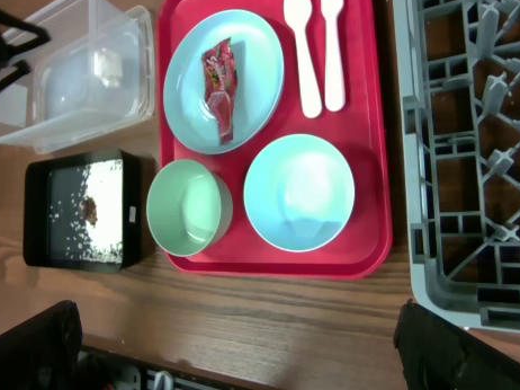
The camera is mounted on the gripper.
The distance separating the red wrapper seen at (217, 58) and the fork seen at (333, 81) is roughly 6.4 inches.
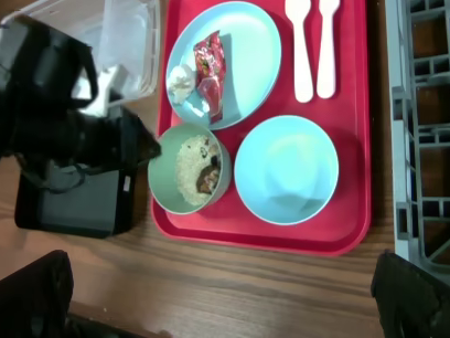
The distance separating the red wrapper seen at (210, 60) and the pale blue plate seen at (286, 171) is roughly 7.7 inches.
